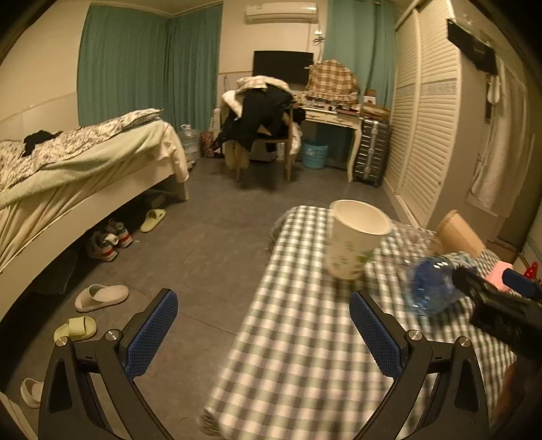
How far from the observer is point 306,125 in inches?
87.39

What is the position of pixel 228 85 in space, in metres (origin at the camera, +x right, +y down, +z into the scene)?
(-0.472, -1.962, 2.276)

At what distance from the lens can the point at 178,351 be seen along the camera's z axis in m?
0.589

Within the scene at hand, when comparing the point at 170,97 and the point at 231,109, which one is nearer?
the point at 231,109

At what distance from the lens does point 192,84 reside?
2.406 metres

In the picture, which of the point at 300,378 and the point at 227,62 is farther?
the point at 227,62

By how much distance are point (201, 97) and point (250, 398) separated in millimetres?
3272

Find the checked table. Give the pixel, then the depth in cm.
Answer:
[305,355], 16.0 cm

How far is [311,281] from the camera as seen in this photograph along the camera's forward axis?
236 mm

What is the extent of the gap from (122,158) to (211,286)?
74.1cm

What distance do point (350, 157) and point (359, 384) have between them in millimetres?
2237

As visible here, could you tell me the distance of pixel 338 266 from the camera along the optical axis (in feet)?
0.754

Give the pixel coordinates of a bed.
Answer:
(68,176)

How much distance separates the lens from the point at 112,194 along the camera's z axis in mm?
824

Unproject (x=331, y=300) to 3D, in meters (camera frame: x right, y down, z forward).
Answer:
(0.075, 0.076, 0.212)

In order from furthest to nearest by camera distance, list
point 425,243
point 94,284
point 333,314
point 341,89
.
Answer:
point 341,89
point 94,284
point 425,243
point 333,314

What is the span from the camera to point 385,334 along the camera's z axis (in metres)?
0.069

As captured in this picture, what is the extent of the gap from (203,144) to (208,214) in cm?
152.5

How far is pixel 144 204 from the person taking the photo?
4.476 ft
